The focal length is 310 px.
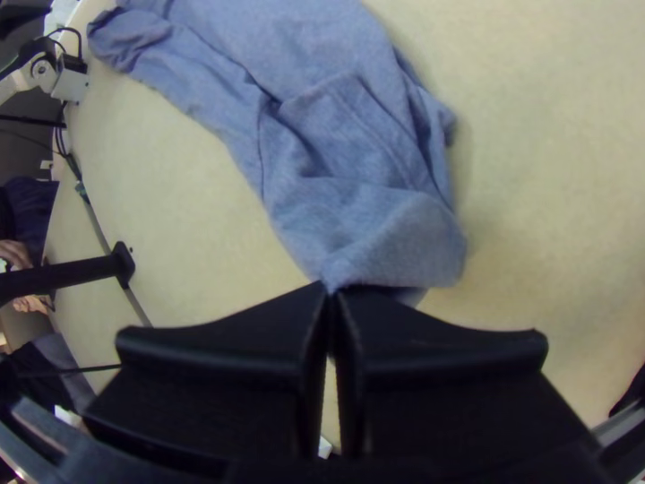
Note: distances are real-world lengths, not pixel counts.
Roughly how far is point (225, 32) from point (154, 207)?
200 millimetres

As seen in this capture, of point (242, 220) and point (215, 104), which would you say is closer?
point (215, 104)

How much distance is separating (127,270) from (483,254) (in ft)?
1.269

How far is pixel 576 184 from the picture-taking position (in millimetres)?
171

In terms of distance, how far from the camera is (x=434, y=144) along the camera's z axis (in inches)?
7.13

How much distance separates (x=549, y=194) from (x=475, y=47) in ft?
0.420

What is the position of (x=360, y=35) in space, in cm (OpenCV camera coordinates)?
(2.6, -14.3, 17.8)

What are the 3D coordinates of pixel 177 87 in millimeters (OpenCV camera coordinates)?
(-144, -146, 249)

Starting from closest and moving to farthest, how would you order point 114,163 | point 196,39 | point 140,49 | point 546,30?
point 546,30
point 196,39
point 140,49
point 114,163

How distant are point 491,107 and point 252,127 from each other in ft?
0.594

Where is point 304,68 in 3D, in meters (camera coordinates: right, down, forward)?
(-0.014, -0.126, 0.199)

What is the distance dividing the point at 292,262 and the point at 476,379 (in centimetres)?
22.0

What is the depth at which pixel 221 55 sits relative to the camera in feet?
0.749

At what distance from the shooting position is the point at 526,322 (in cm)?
19.9

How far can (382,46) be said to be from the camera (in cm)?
17.2

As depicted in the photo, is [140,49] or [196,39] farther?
[140,49]

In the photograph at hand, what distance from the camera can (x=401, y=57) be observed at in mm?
199

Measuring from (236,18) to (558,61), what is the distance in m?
0.278

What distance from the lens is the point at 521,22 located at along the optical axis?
0.162m

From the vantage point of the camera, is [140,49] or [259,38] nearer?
[259,38]

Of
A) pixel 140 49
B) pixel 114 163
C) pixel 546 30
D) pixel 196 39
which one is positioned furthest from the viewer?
pixel 114 163

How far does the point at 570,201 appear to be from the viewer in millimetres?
175

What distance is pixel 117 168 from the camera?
0.328m
